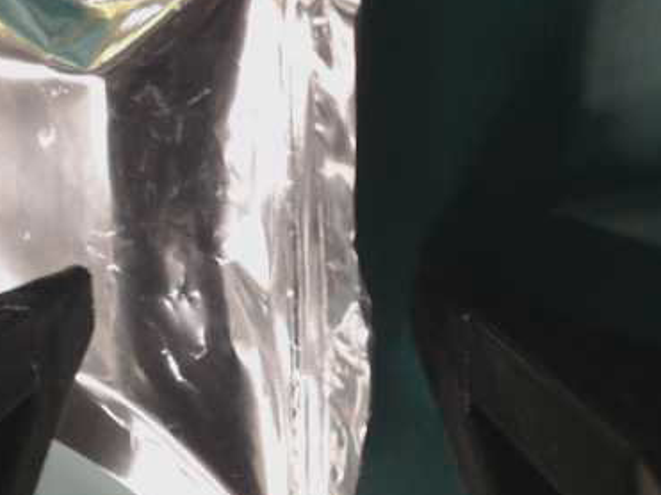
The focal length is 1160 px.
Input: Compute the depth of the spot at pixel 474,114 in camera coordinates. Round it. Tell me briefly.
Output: The spot at pixel 474,114 sits 15 cm from the camera.
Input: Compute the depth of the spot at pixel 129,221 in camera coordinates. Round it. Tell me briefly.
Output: The spot at pixel 129,221 sits 19 cm from the camera.
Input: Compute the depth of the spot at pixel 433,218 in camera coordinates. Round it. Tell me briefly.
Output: The spot at pixel 433,218 sits 15 cm from the camera.
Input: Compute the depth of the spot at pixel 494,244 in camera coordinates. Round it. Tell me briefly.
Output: The spot at pixel 494,244 sits 15 cm from the camera.
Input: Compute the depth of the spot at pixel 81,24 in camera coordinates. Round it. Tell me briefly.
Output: The spot at pixel 81,24 sits 19 cm from the camera.
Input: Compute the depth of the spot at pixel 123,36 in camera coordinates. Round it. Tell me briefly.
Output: The spot at pixel 123,36 sits 18 cm from the camera.
